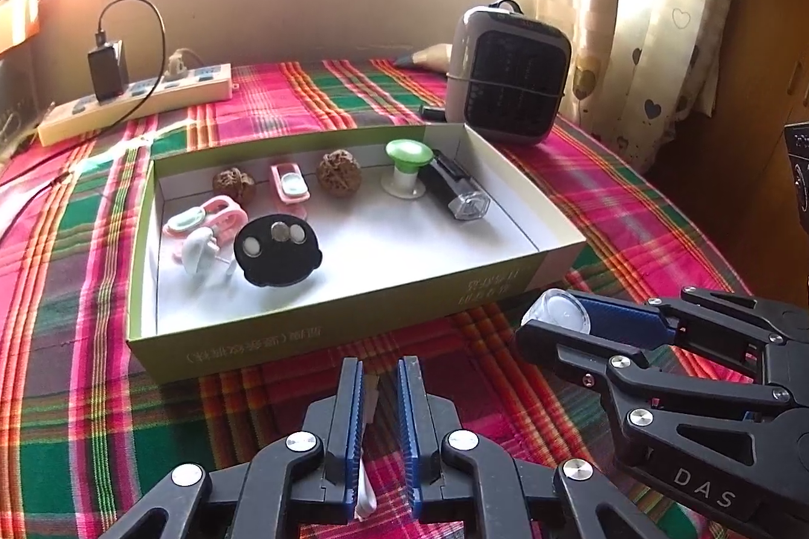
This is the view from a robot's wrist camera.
Turned a quarter turn clockwise, would the white power strip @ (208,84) sit above the walnut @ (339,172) in the picture?
a: no
b: yes
b
If the camera image is displayed rotated a half-turn, which side, right or left, would the white power strip be on relative to the walnut?
a: right
b: left
a
In standard image coordinates, where y grows downward, which of the white power strip or the walnut has the larger y value?
a: the white power strip
b: the walnut
b
